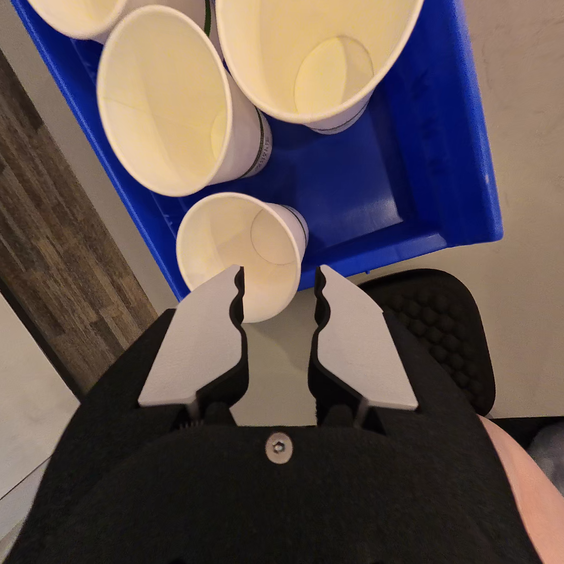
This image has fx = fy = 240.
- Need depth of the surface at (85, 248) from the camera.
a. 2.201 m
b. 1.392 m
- b. 1.392 m
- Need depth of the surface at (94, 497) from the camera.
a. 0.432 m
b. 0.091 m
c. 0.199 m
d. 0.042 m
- d. 0.042 m
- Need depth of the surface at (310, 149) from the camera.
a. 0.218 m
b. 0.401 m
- a. 0.218 m
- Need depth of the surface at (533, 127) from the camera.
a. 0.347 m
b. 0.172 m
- b. 0.172 m
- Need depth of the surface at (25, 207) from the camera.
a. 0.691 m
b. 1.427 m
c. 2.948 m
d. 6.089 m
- b. 1.427 m
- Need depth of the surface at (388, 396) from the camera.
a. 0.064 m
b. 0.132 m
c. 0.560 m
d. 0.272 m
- a. 0.064 m
